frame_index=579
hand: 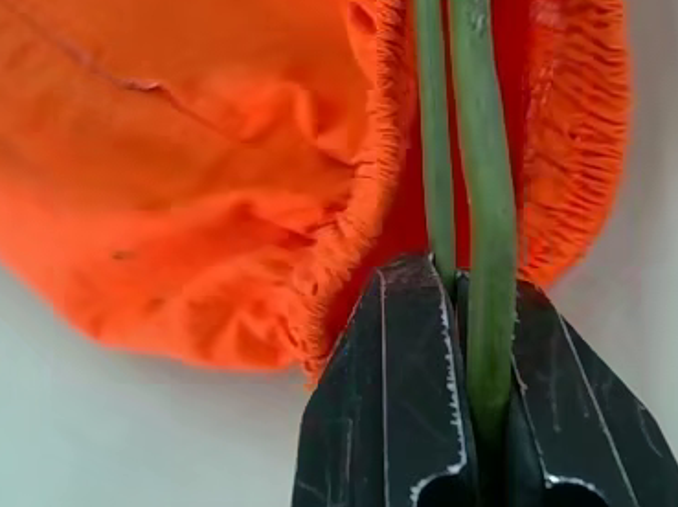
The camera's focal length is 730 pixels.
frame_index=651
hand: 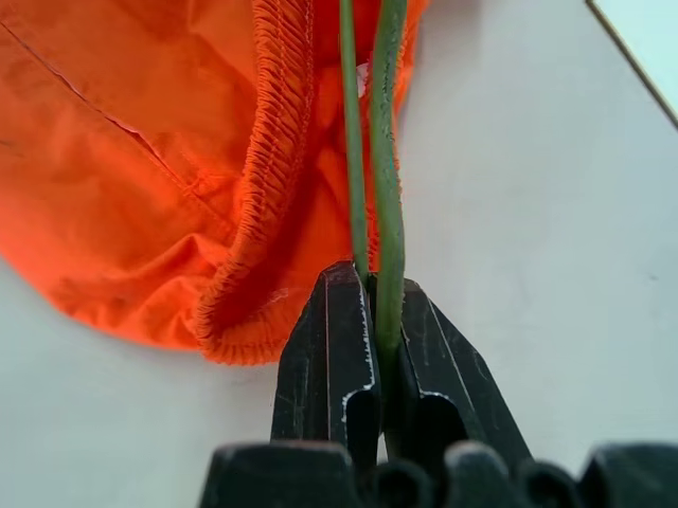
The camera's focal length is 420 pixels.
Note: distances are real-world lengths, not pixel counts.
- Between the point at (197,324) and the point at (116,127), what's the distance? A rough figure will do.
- 9 cm
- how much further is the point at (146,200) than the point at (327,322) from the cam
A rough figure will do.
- 7 cm
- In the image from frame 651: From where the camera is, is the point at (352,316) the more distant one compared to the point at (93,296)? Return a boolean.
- false
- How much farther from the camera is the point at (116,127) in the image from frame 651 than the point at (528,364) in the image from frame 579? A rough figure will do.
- 8 cm
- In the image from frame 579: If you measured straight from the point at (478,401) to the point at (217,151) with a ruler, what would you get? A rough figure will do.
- 10 cm
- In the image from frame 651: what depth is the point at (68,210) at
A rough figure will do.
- 14 cm
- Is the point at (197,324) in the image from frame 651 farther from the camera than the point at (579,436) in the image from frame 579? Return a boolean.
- true
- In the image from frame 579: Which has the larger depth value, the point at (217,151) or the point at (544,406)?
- the point at (217,151)
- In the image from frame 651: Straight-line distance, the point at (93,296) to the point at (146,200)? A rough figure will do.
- 4 cm
